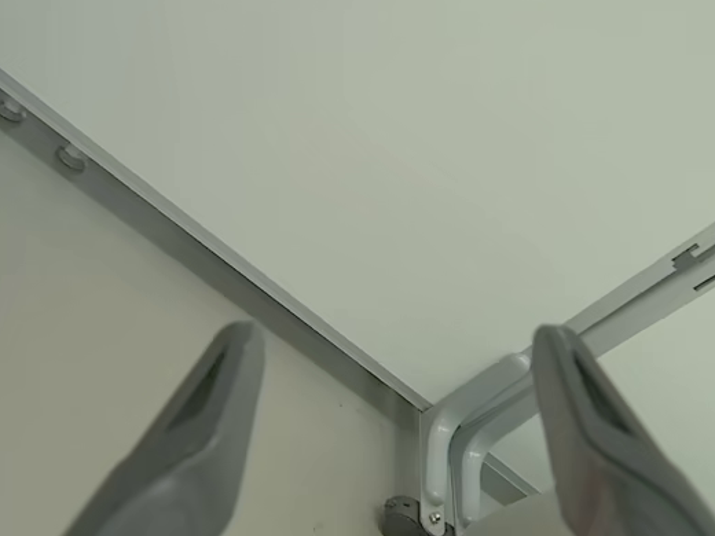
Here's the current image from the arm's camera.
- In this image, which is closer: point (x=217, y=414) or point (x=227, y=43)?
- Point (x=217, y=414).
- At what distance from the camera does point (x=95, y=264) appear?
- 77.8 cm.
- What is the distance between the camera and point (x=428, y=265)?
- 83.9 cm.
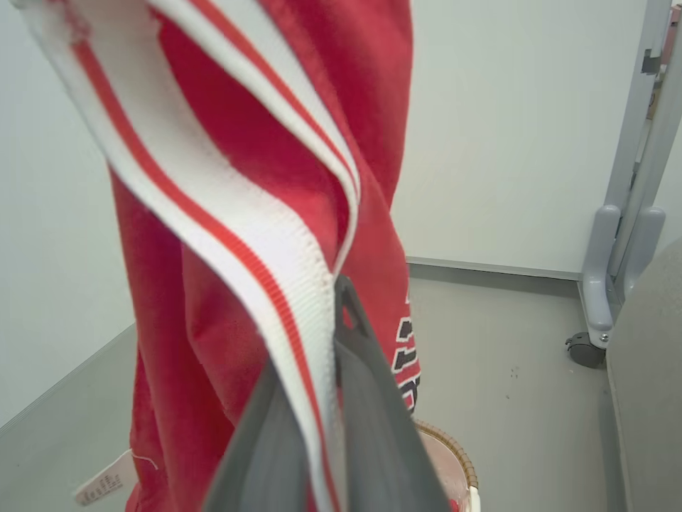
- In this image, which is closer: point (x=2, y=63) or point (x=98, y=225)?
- Point (x=2, y=63).
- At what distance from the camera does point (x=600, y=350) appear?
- 62.5 cm.
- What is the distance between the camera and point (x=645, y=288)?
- 45.6 cm.
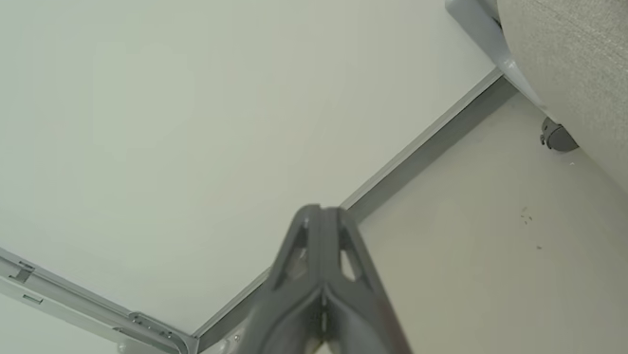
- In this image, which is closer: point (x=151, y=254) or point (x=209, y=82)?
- Point (x=209, y=82).
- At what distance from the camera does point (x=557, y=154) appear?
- 69.3 cm.
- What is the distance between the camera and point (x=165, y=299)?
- 106.8 cm.
